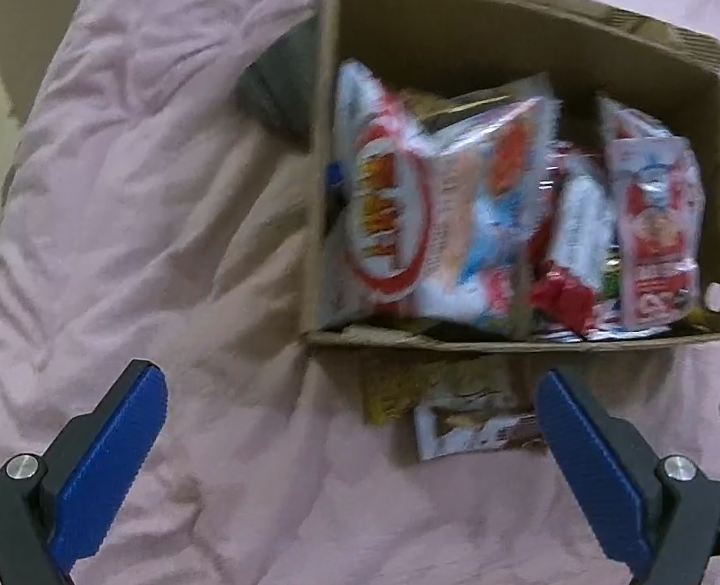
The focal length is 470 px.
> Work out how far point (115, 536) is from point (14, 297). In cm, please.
Around 16.2 centimeters.
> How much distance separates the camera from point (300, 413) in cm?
23.6 centimeters or so.
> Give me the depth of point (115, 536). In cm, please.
Roughly 18.8 centimeters.
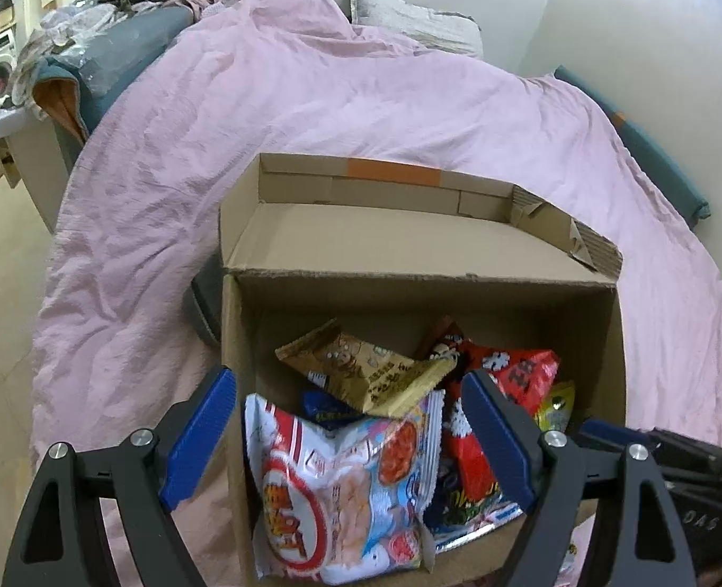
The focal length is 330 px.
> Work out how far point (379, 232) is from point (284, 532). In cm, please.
Around 19.5 centimeters.
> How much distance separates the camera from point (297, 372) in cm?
23.3 centimeters or so.
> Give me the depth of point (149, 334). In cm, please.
Roughly 24.1 centimeters.
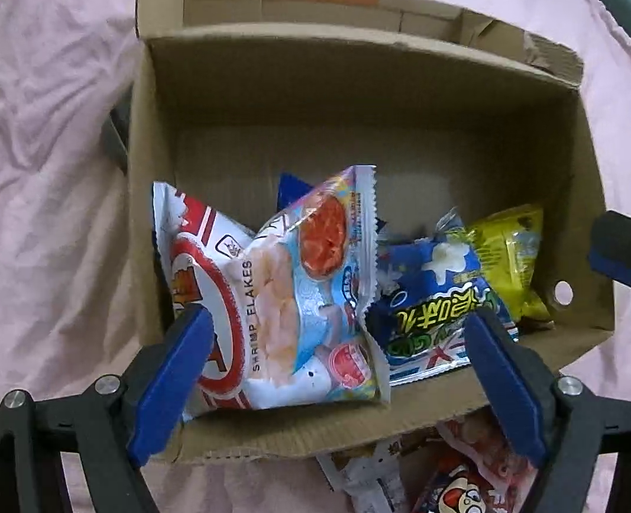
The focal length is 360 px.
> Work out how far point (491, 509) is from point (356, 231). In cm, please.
Around 20.7 centimeters.
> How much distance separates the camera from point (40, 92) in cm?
23.4 centimeters or so.
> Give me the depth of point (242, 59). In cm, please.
Roughly 15.2 centimeters.
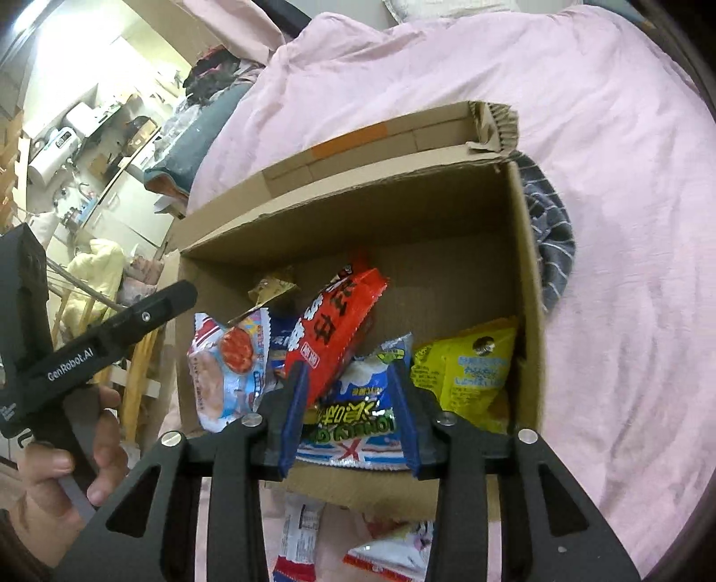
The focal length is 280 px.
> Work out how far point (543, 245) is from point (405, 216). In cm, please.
Around 11.7 centimeters.
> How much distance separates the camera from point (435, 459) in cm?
6.4 centimeters or so.
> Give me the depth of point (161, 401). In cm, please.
Roughly 120.0 centimeters.
